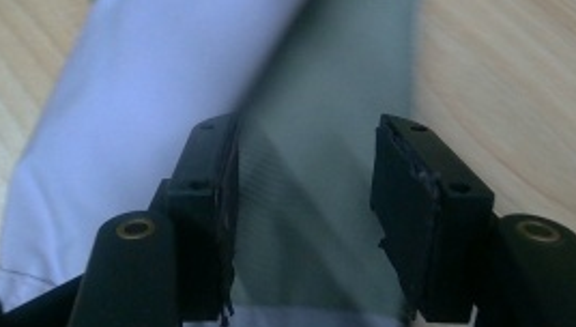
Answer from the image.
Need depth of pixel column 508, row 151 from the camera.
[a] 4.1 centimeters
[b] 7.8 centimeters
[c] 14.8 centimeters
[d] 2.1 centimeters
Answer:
c
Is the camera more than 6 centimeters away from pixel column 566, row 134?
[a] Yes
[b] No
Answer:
a
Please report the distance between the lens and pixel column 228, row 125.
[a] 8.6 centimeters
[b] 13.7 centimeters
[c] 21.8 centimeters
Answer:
a
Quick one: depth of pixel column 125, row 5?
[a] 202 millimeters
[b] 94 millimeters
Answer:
b
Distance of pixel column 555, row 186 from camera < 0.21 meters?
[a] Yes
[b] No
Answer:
a
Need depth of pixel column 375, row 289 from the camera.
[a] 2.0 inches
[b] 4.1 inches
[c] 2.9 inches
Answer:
b
